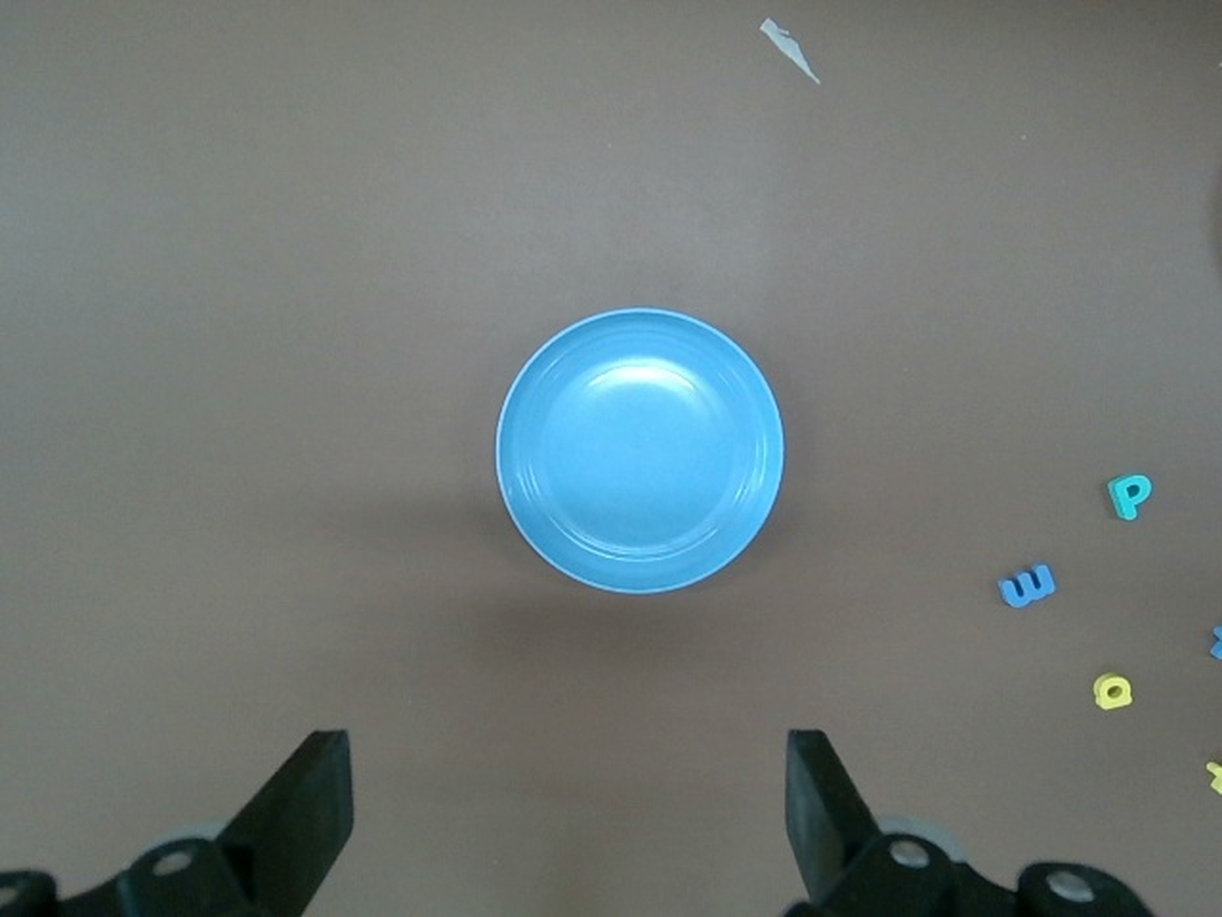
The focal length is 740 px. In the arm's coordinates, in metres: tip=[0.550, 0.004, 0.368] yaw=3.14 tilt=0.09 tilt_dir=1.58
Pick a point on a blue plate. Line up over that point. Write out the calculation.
Blue plate: pixel (638, 434)
Spot straight below the gripper: (601, 464)
Gap right in the picture ≈ 0.026 m
Gap up in the picture ≈ 0.020 m
Picture right, in the arm's axes = (cos(yaw), sin(yaw)) = (cos(3.14), sin(3.14)) = (-1.000, 0.002)
Picture up, in the arm's axes = (-sin(yaw), cos(yaw)) = (-0.002, -1.000)
Move = gap right · picture right + gap up · picture up = 0.026 · (-1.000, 0.002) + 0.020 · (-0.002, -1.000) = (-0.026, -0.020) m
Goal = tip + move = (0.550, 0.004) + (-0.026, -0.020) = (0.524, -0.016) m
Distance to move = √((-0.026)² + (-0.020)²) = 0.033 m
Lined up already (within 0.02 m)? 0.033 ≥ 0.02, so no
